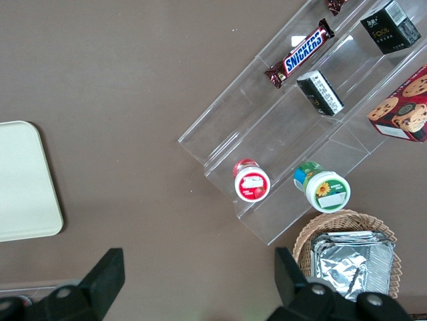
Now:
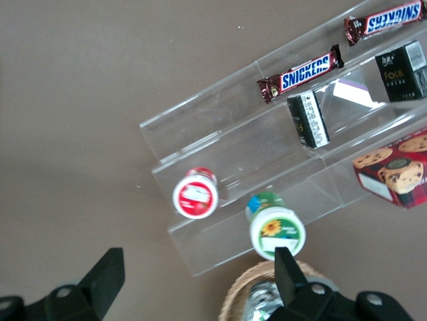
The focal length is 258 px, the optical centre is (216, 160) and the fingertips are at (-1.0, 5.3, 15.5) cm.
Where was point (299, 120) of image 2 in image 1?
[313, 96]
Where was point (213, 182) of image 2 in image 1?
[260, 168]
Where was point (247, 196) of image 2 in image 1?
[290, 171]
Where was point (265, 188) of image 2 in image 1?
[302, 160]
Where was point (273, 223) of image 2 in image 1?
[323, 185]
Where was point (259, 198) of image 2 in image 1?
[302, 169]
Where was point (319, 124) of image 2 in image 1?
[331, 95]
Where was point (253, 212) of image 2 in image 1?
[302, 182]
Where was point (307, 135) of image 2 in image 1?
[324, 107]
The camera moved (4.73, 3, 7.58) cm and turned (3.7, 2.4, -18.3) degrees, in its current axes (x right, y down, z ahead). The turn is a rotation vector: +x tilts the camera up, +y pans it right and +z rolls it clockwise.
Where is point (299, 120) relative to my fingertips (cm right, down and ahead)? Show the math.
Same point in image 1: (313, 96)
Lens distortion: small
With the camera's turn undone = (313, 96) rotated by (-3.7, -2.4, 18.3) degrees = (312, 145)
Parallax in y = 145 - 120 = 25 px
Pixels from centre = 145 - 160 = -15 px
Depth = (focal length * move down - pixels from centre * move ahead) / parallax = (258 * 3 - (-15) * 7.58) / 25 = (774 - (-113.7)) / 25 = 887.7 / 25 = 35.5 cm
Right of the camera = (x - centre x) * depth / focal length = (299 - 216) * 35.5 / 258 = 11.4 cm
Down from the camera = (y - centre y) * depth / focal length = (120 - 160) * 35.5 / 258 = -5.5 cm
From the fingertips = (right, down, depth) - fingertips = (11.4, -5.5, 35.5) - (-1.0, 5.3, 15.5) = (12.4, -10.8, 20.0) cm
Between the fingers? no
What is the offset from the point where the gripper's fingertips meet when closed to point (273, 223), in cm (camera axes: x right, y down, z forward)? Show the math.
Same point in image 1: (323, 185)
Lens distortion: small
With the camera's turn undone = (323, 185) rotated by (-3.7, -2.4, 18.3) degrees = (296, 232)
Parallax in x = 296 - 273 = 23 px
Pixels from centre = 296 - 216 = 80 px
Depth = (focal length * move right - pixels from centre * move ahead) / parallax = (258 * 4.73 - 80 * 7.58) / 23 = (1220.34 - 606.4) / 23 = 613.94 / 23 = 26.7 cm
Right of the camera = (x - centre x) * depth / focal length = (273 - 216) * 26.7 / 258 = 5.9 cm
Down from the camera = (y - centre y) * depth / focal length = (223 - 160) * 26.7 / 258 = 6.5 cm
From the fingertips = (right, down, depth) - fingertips = (5.9, 6.5, 26.7) - (-1.0, 5.3, 15.5) = (6.9, 1.2, 11.2) cm
Between the fingers? no
